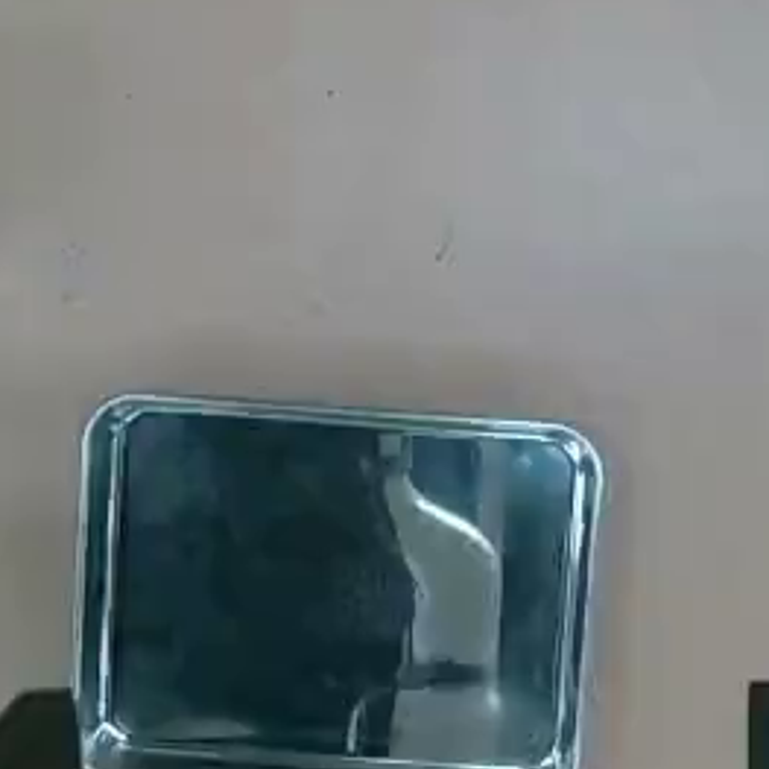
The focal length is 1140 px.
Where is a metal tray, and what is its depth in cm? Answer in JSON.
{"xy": [337, 597], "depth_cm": 58.6}
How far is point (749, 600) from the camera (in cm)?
59.2
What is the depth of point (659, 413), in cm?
58.9
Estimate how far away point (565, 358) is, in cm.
58.8
